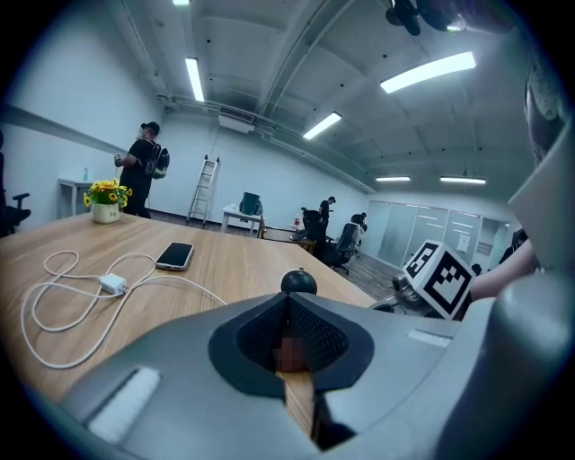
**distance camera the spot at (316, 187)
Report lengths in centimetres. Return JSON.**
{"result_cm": 470.4}

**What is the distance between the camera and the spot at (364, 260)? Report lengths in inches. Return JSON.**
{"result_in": 161.1}

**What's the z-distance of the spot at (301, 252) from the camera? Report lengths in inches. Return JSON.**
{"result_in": 28.6}

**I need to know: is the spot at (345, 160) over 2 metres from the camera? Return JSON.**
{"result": true}

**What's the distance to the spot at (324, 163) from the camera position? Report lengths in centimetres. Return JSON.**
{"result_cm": 407.7}

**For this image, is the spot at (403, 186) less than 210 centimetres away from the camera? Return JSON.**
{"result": false}

